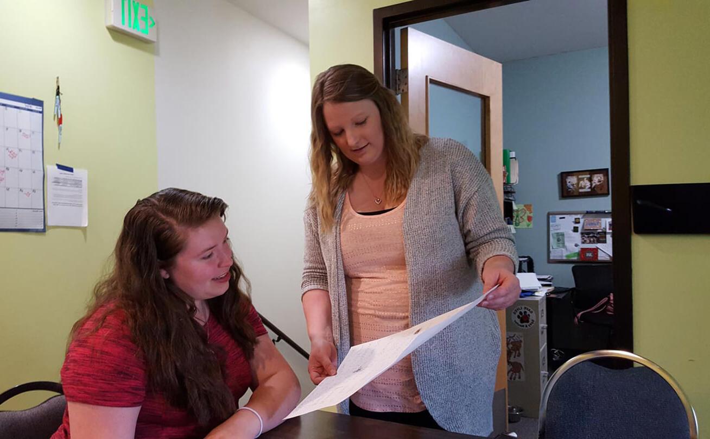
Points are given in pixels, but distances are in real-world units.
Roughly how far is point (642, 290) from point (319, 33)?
1.75 metres

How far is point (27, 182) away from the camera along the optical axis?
222cm

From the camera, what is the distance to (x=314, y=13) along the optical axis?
8.45 ft

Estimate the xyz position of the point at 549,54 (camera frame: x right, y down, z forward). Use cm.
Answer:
(187, -159, 525)

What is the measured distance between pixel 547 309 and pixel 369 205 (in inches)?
151

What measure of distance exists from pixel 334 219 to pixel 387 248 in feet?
0.58

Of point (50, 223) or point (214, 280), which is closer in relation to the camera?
point (214, 280)

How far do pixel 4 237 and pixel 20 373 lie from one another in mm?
548

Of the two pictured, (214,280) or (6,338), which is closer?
(214,280)

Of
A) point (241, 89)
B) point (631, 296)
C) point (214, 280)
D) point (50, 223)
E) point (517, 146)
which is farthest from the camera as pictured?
point (517, 146)

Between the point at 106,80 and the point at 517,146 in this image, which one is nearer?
the point at 106,80

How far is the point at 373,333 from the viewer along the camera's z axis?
1.38 meters

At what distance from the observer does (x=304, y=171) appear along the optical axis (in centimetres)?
436

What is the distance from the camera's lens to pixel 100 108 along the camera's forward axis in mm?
2576

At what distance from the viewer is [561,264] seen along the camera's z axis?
203 inches

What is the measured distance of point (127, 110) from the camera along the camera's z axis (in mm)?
2730

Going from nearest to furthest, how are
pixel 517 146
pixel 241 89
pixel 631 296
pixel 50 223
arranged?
1. pixel 631 296
2. pixel 50 223
3. pixel 241 89
4. pixel 517 146

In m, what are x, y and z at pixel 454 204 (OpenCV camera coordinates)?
(0.25, -0.04, 1.35)

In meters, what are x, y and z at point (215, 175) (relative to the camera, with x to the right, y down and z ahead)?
(-0.87, -0.27, 3.38)

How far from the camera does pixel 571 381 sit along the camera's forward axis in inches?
53.1

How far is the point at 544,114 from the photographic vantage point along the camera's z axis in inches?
209

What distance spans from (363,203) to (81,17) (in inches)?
73.4

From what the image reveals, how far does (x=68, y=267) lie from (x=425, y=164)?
5.91ft
